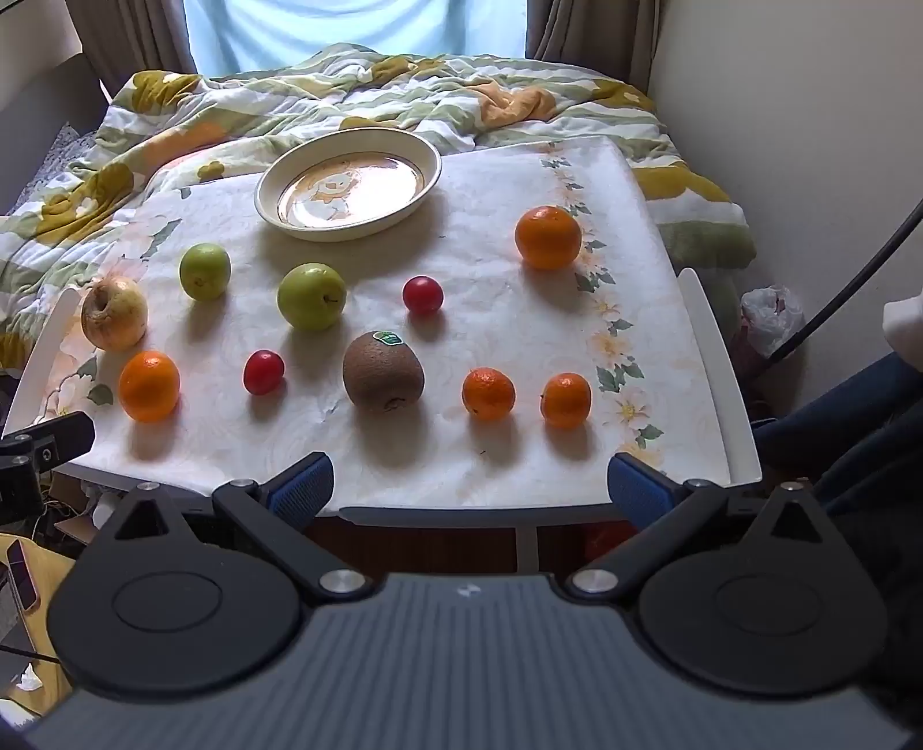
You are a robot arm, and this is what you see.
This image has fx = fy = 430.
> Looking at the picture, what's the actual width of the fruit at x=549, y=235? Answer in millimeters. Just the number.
55
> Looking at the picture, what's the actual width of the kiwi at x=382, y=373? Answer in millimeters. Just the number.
51
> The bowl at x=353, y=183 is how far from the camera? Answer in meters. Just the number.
0.425
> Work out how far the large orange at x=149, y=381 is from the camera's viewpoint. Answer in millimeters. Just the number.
253
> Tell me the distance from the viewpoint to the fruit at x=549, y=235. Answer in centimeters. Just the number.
33.3
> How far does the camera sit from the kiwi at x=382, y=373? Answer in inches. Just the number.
10.4
